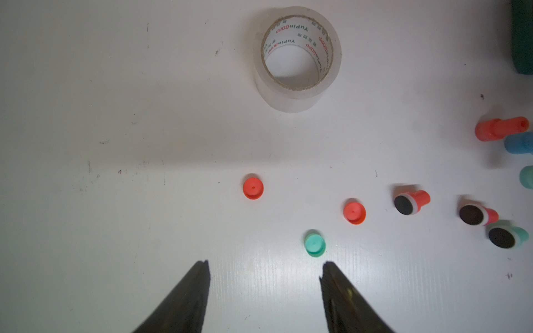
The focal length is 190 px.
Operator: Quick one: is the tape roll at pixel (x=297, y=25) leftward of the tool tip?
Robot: No
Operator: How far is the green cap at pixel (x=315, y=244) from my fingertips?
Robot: 16.2 centimetres
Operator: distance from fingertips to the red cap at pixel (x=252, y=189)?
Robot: 14.6 centimetres
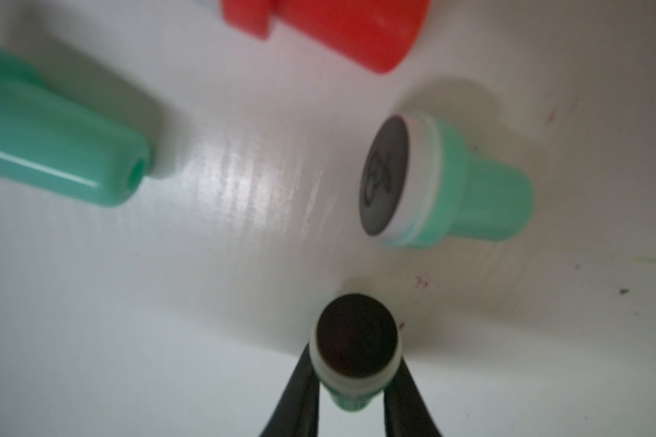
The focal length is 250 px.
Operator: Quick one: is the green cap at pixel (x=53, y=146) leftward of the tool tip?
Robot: Yes
